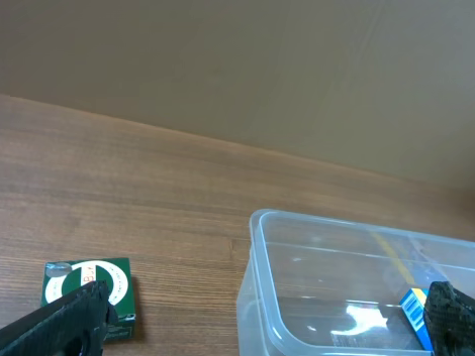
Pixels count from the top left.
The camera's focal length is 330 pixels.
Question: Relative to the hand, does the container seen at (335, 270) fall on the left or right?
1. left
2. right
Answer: 2

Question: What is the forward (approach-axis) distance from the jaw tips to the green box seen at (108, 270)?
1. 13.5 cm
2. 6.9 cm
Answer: 1

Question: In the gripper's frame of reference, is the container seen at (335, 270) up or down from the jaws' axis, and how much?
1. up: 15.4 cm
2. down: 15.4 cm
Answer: 2

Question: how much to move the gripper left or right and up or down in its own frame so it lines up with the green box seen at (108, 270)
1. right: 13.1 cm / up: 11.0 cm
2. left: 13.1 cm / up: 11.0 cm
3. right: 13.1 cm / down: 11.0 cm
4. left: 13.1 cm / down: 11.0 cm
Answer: 4

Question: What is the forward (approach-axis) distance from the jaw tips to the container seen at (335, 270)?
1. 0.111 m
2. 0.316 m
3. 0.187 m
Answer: 3

